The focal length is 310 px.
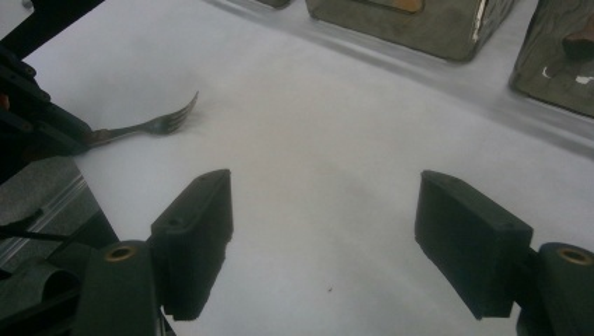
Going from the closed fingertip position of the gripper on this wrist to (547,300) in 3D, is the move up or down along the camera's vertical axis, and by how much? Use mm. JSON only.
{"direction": "down", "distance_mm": 18}

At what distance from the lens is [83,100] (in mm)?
327

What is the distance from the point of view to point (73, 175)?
49.45 inches

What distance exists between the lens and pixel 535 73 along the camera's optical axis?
16.7cm

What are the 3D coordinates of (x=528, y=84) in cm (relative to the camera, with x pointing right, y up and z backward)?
(13.5, 4.8, -17.5)

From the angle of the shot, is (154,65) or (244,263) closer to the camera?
(244,263)

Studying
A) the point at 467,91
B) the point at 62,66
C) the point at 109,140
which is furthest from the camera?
the point at 62,66

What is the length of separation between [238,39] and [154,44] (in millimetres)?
112

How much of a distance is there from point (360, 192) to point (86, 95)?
0.318 metres

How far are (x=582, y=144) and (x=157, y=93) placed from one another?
32.3 cm

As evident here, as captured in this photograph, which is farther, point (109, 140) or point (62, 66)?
point (62, 66)

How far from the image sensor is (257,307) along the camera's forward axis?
0.171 meters

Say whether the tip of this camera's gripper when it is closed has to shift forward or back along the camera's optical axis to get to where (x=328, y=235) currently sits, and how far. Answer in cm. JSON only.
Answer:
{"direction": "forward", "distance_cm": 6.7}

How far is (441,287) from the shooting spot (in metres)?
0.150

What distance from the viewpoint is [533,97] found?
0.179 meters

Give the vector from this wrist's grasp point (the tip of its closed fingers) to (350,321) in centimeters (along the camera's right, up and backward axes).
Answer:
(1.9, -7.2, -4.2)

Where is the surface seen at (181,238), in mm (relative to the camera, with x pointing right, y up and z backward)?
(-25, -15, -65)

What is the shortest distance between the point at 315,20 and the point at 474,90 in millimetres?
153

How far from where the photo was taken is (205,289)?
0.076 meters

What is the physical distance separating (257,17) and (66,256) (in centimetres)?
31.2

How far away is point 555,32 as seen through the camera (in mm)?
145

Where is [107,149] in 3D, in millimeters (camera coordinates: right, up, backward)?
(-173, 17, -276)

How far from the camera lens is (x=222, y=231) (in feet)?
0.293

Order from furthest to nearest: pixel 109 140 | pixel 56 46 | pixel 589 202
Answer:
pixel 56 46 > pixel 109 140 > pixel 589 202

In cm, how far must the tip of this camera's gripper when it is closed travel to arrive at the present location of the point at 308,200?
8.3

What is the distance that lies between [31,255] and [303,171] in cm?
137.5

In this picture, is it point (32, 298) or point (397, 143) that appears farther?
point (32, 298)
